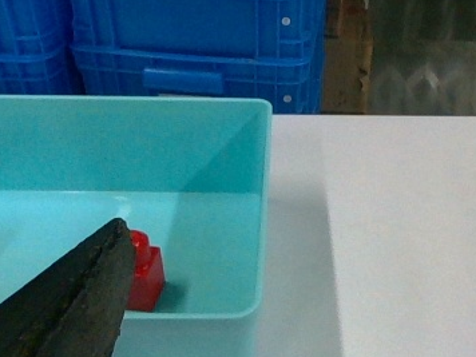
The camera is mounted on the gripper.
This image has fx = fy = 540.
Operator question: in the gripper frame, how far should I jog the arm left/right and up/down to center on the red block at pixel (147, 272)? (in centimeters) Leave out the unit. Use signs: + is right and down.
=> [-11.9, 20.7]
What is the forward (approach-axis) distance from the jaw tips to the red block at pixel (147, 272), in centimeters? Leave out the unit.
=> 19.9
